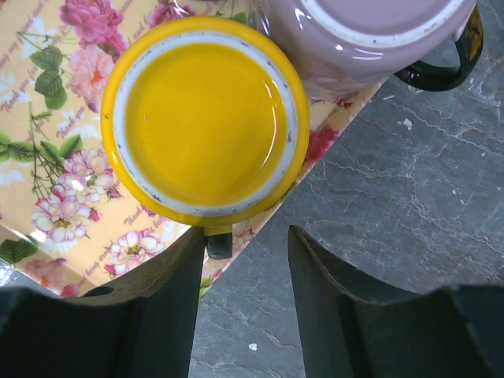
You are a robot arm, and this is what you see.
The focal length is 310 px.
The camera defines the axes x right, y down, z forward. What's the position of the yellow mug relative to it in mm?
(-17, -26, 117)
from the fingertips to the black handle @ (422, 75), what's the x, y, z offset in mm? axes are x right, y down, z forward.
(101, -87, 26)
